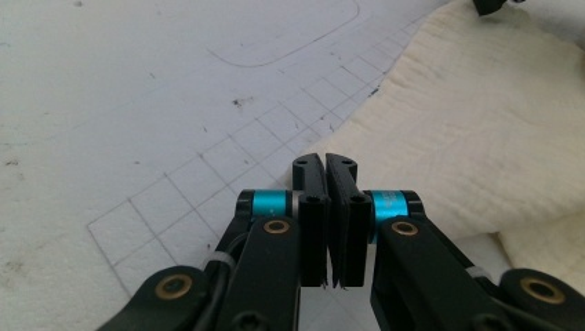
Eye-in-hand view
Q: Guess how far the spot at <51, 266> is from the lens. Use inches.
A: It's about 5 inches away.
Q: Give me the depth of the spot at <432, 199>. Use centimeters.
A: About 13 centimeters.
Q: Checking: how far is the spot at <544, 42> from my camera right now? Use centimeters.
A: The depth is 25 centimeters.
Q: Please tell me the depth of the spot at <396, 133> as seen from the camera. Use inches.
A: It's roughly 7 inches from the lens.
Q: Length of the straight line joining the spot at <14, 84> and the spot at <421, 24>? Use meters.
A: That's roughly 0.29 meters.
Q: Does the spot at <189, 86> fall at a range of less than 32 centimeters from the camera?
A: Yes.
